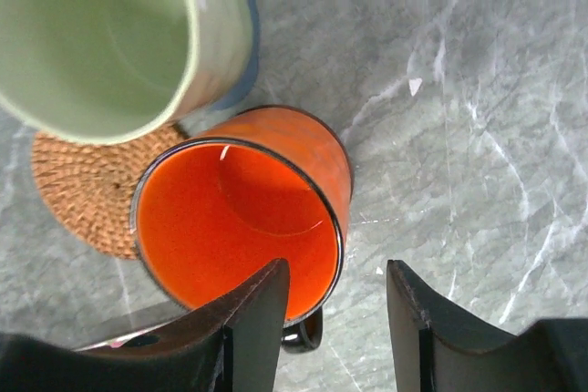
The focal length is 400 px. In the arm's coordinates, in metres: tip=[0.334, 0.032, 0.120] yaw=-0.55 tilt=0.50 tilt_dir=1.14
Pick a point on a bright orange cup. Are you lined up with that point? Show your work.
Bright orange cup: at (242, 196)
Going straight down, the gripper lands at: (340, 253)
Gap right in the picture ≈ -0.068 m
Gap up in the picture ≈ -0.004 m
Picture right, in the arm's axes = (cos(yaw), sin(yaw)) = (cos(-0.55), sin(-0.55)) = (0.853, -0.523)
Picture up, in the arm's axes = (-sin(yaw), cos(yaw)) = (0.523, 0.853)
Move = gap right * picture right + gap up * picture up = -0.068 * (0.853, -0.523) + (-0.004) * (0.523, 0.853) = (-0.060, 0.032) m
Target = tip + move = (0.334, 0.032) + (-0.060, 0.032) = (0.274, 0.064) m
Distance to move = sqrt((-0.060)^2 + 0.032^2) = 0.068 m
Lined up (within 0.02 m)? 0.068 >= 0.02, so no
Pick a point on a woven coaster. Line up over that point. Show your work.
Woven coaster: at (86, 173)
Going straight down, the gripper lands at: (340, 253)
Gap right in the picture ≈ -0.167 m
Gap up in the picture ≈ 0.008 m
Picture right, in the arm's axes = (cos(yaw), sin(yaw)) = (cos(-0.55), sin(-0.55)) = (0.853, -0.523)
Picture up, in the arm's axes = (-sin(yaw), cos(yaw)) = (0.523, 0.853)
Move = gap right * picture right + gap up * picture up = -0.167 * (0.853, -0.523) + 0.008 * (0.523, 0.853) = (-0.138, 0.094) m
Target = tip + move = (0.334, 0.032) + (-0.138, 0.094) = (0.196, 0.126) m
Distance to move = sqrt((-0.138)^2 + 0.094^2) = 0.167 m
Already lined up (within 0.02 m)? 0.167 >= 0.02, so no
